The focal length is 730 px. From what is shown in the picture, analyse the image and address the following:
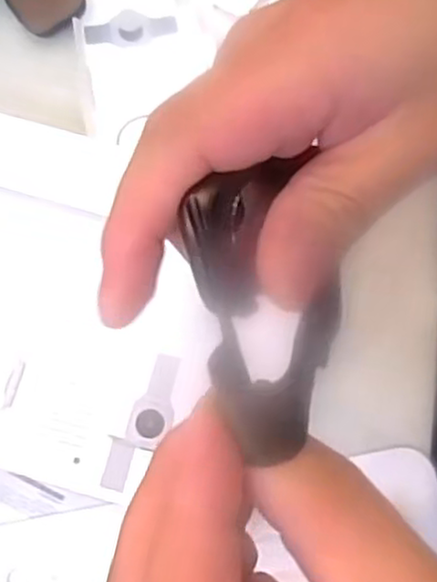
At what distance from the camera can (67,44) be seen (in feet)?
1.228

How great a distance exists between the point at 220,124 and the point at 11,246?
0.703 ft

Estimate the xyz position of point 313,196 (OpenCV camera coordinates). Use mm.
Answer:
(23, -23, 175)

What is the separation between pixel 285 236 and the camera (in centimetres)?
17.1

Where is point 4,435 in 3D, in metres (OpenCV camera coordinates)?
(-0.098, 0.065, 0.337)

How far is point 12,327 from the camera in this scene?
0.345 meters

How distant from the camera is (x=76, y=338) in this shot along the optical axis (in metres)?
0.346

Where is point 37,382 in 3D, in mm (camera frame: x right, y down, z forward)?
(-84, 42, 342)

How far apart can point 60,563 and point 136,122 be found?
214 mm

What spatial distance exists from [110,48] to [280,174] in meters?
0.233

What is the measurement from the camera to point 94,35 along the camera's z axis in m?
0.376

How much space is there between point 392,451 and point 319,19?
245mm

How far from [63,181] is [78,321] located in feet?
0.220

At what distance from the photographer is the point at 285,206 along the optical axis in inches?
6.88

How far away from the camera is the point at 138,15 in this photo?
1.247 ft

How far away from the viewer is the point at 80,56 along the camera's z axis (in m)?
0.374

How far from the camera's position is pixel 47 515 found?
0.350 metres
